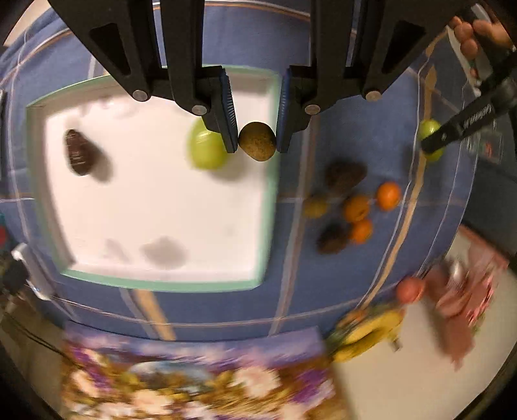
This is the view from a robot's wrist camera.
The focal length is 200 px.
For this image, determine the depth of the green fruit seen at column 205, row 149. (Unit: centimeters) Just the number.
15.3

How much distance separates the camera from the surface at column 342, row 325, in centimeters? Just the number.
35.8

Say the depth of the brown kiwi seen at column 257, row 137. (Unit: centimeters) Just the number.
11.4

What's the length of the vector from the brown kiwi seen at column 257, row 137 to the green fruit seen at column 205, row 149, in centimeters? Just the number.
5.7

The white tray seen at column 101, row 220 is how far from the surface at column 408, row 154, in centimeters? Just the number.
43.3

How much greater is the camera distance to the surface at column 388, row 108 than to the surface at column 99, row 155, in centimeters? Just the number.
4.6

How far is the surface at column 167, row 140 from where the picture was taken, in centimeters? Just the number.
17.2

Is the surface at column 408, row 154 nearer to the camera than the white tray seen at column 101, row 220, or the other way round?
white tray seen at column 101, row 220

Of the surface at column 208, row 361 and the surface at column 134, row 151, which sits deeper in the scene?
surface at column 208, row 361

